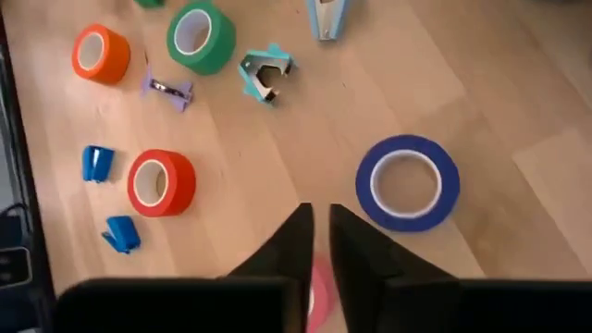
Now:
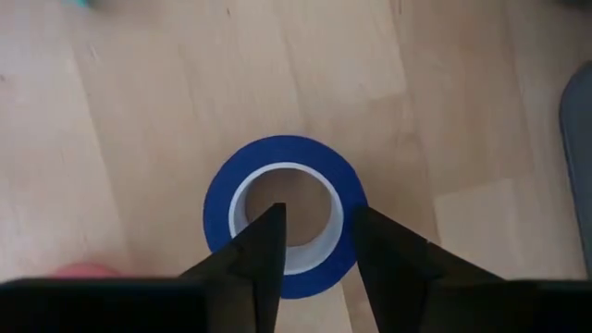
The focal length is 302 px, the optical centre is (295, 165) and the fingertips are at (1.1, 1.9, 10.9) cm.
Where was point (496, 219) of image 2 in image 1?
[572, 158]
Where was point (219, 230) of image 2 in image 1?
[367, 200]
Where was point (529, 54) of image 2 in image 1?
[555, 40]
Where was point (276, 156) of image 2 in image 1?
[389, 149]
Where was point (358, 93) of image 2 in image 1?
[433, 104]
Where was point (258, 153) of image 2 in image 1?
[378, 150]
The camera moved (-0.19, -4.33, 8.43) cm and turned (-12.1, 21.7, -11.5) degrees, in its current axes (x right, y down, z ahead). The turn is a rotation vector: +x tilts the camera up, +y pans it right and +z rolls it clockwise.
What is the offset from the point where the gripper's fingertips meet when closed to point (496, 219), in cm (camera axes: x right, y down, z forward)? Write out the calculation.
Same point in image 1: (572, 158)
Lens distortion: small
Corrected for the turn = (572, 158) rotated by (12.1, -21.7, 11.5) degrees = (414, 136)
Parallax in y = 136 − 219 = -83 px
Pixels from centre = 136 − 165 = -29 px
Depth = (focal length × move down − pixels from centre × move ahead) ÷ parallax = (302 × (-4.33) − (-29) × 8.43) ÷ (-83) = (-1307.66 − (-244.47)) ÷ (-83) = -1063.19 ÷ (-83) = 12.8 cm
Right of the camera = (x − centre x) × depth ÷ focal length = (496 − 295) × 12.8 ÷ 302 = 8.5 cm
Down from the camera = (y − centre y) × depth ÷ focal length = (219 − 165) × 12.8 ÷ 302 = 2.3 cm
From the fingertips = (right, down, depth) − fingertips = (8.5, 2.3, 12.8) − (1.1, 1.9, 10.9) = (7.4, 0.4, 1.9) cm
Between the fingers? no
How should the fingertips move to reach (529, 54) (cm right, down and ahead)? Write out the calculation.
Same point in image 1: (555, 40)
Lens distortion: small
Corrected for the turn = (555, 40) rotated by (12.1, -21.7, 11.5) degrees = (433, 35)
Parallax in x = 433 − 529 = -96 px
Pixels from centre = 433 − 295 = 138 px
Depth = (focal length × move right − pixels from centre × move ahead) ÷ parallax = (302 × (-0.19) − 138 × 8.43) ÷ (-96) = (-57.38 − 1163.34) ÷ (-96) = -1220.72 ÷ (-96) = 12.7 cm
Right of the camera ≈ 10.0 cm
Down from the camera ≈ -4.7 cm
From the fingertips = (right, down, depth) − fingertips = (10.0, -4.7, 12.7) − (1.1, 1.9, 10.9) = (8.9, -6.6, 1.8) cm
Between the fingers? no
